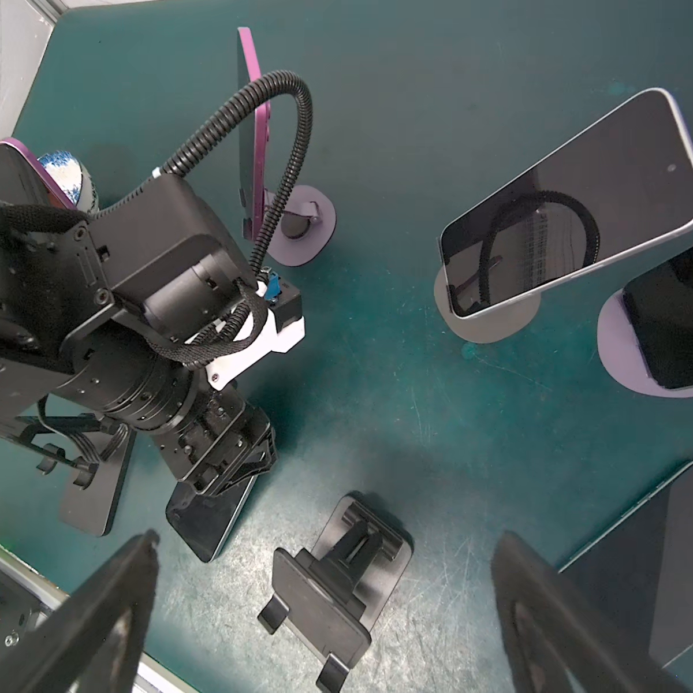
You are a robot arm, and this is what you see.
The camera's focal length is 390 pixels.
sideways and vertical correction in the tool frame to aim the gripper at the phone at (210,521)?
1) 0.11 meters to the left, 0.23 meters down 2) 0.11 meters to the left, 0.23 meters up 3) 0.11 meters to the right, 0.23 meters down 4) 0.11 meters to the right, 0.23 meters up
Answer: 1) 0.11 meters to the left, 0.23 meters down
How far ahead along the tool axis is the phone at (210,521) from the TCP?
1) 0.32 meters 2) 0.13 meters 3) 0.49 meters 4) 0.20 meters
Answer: 4) 0.20 meters
